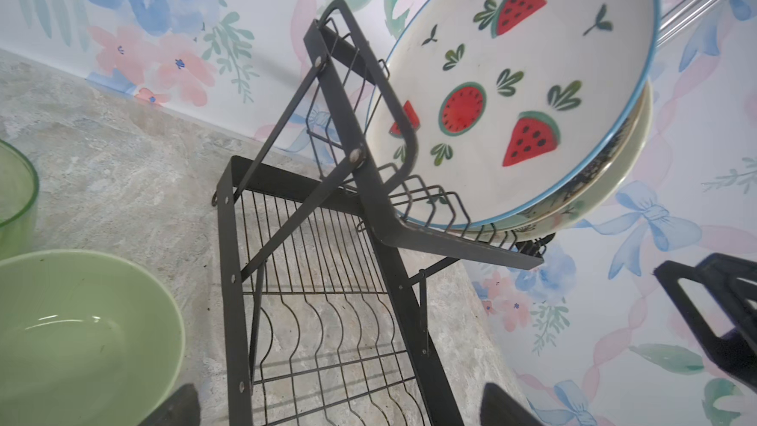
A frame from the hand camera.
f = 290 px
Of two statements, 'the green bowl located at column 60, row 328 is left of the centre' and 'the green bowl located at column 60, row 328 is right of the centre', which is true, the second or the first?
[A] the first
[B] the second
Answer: [A] the first
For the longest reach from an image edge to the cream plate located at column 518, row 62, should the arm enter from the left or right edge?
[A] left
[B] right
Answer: [A] left
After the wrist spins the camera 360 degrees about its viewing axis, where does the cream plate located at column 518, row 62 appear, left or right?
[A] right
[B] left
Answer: [A] right
